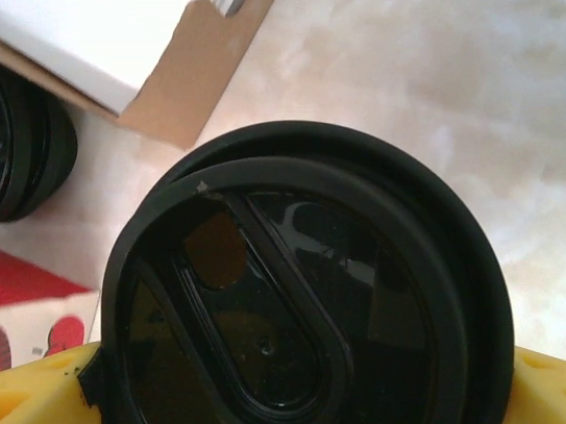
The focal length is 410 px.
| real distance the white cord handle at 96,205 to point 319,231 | Not found |
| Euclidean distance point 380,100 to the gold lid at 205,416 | Not in the image |
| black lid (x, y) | 305,310 |
